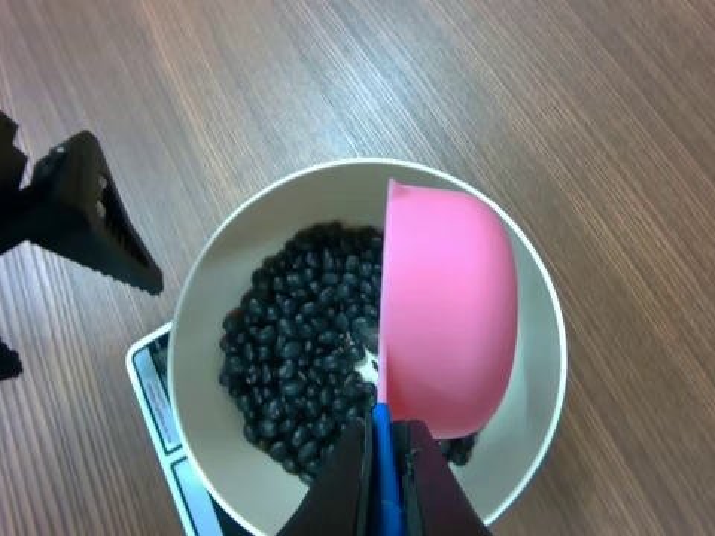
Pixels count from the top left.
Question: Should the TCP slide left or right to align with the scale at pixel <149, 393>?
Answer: With the gripper as reference, the scale at pixel <149, 393> sits to the left.

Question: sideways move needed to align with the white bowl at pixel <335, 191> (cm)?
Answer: Lining my fingers up with the white bowl at pixel <335, 191> takes a sideways move of 2.7 cm to the left.

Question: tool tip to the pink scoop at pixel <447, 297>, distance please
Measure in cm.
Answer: From the end effector fingertips to the pink scoop at pixel <447, 297> it is 4.1 cm.

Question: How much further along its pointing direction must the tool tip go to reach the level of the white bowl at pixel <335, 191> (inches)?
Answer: Moving straight along its axis, the tool tip reaches the level of the white bowl at pixel <335, 191> after 6.2 in.

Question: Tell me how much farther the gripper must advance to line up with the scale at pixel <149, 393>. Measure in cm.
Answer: The approach-axis offset between the TCP and the scale at pixel <149, 393> is 16.5 cm.

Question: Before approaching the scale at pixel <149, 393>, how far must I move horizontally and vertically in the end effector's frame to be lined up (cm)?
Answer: The sideways and vertical offset from the gripper's axis to the scale at pixel <149, 393> is 14.9 cm to the left and 12.4 cm down.

